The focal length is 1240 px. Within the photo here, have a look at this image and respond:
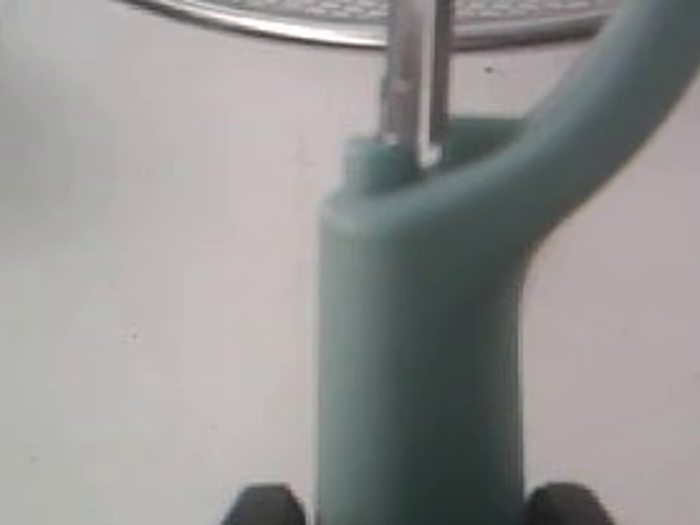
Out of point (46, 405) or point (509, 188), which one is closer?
point (509, 188)

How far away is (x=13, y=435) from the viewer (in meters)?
0.358

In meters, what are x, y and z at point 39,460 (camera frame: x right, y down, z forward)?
(-0.087, 0.056, 0.355)

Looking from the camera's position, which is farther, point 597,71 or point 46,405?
point 46,405

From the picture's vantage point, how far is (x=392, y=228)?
10.5cm

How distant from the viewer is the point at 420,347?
0.345ft

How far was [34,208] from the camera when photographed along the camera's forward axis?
1.165 feet

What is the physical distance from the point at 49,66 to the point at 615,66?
271 mm

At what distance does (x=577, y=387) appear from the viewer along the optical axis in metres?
0.295

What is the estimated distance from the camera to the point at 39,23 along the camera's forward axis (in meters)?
0.354

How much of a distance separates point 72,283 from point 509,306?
0.848ft

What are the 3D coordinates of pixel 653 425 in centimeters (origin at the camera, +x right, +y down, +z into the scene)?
(7.1, 3.8, 28.8)

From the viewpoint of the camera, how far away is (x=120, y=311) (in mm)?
344

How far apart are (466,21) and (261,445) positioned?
13.5 cm

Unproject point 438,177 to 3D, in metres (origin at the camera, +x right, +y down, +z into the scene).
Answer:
(0.008, -0.007, 0.107)

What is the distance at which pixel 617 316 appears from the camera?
0.956 ft

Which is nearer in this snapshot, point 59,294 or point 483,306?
point 483,306

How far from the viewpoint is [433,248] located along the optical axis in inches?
4.10

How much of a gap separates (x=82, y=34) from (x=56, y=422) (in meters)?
0.108

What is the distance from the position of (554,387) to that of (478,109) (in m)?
0.071

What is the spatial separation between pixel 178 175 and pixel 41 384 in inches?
2.88
